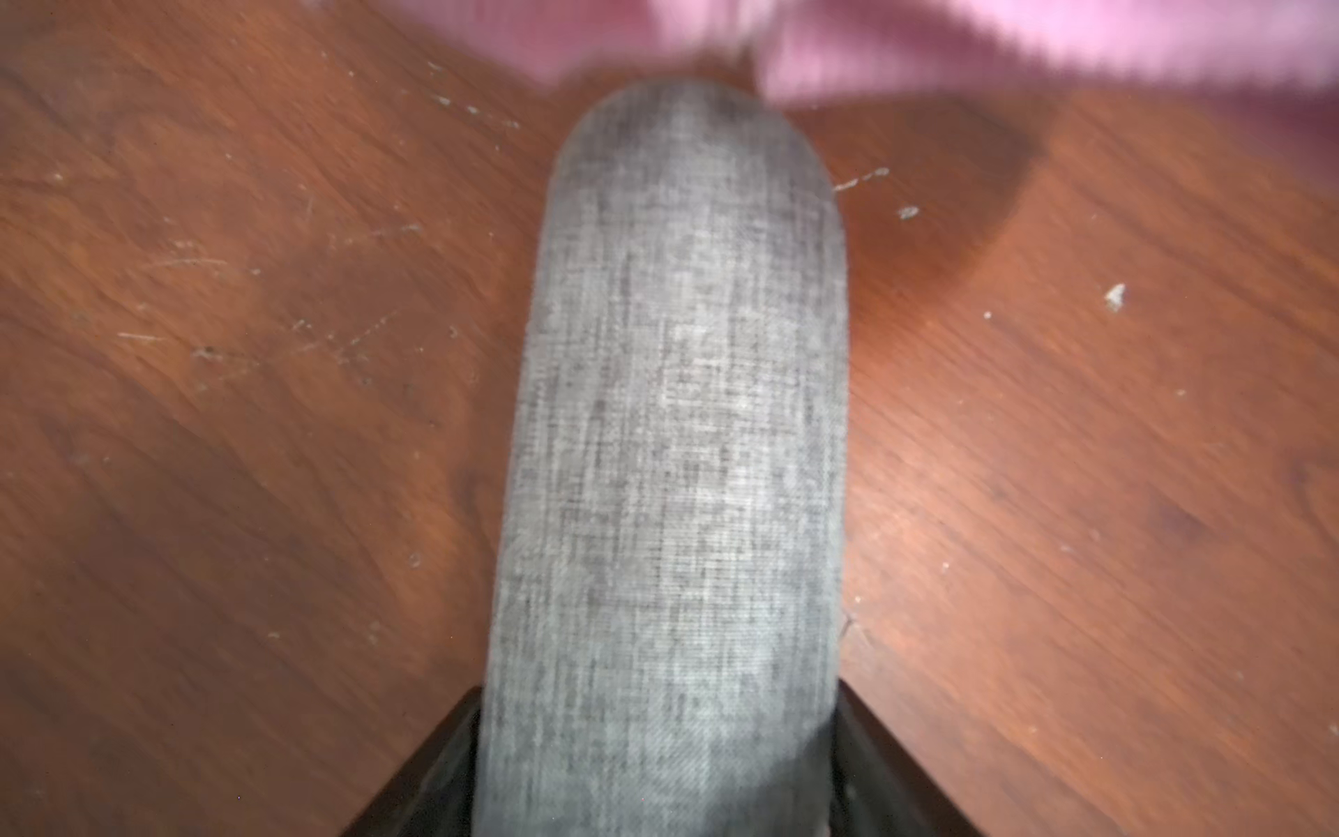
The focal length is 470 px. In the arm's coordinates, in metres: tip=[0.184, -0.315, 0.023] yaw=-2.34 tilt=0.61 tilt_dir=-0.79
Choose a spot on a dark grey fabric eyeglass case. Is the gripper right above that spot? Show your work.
Dark grey fabric eyeglass case: pixel (681, 399)
Going straight down, the gripper lands at: (663, 686)
Error right in the image ≈ 0.003 m
Error up in the image ≈ 0.050 m
Image right, in the arm's axes = (cos(yaw), sin(yaw)) = (cos(-2.34), sin(-2.34)) = (-0.696, -0.718)
Image up, in the arm's axes = (-sin(yaw), cos(yaw)) = (0.718, -0.696)
Move = error right × image right + error up × image up = 0.003 × (-0.696, -0.718) + 0.050 × (0.718, -0.696) = (0.034, -0.037) m
New position = tip + move = (0.184, -0.315) + (0.034, -0.037) = (0.218, -0.352) m
Length of the move = √(0.034² + (-0.037)²) = 0.050 m
Lined up (within 0.02 m)? 0.050 ≥ 0.02, so no
